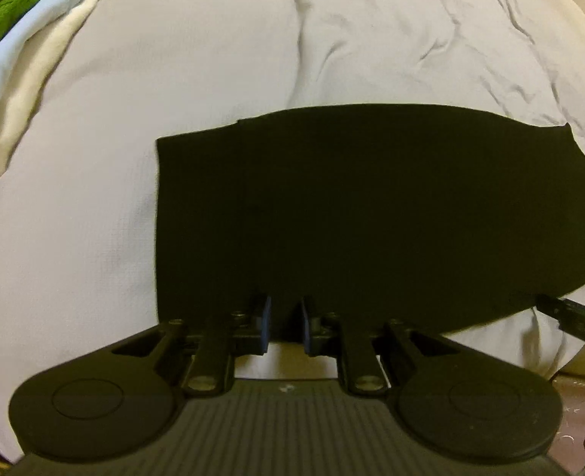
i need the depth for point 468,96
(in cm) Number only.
26
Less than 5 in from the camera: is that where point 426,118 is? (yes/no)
no
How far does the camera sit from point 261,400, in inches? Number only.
2
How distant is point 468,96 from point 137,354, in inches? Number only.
15
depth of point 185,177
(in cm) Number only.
17
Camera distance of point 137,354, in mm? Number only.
78
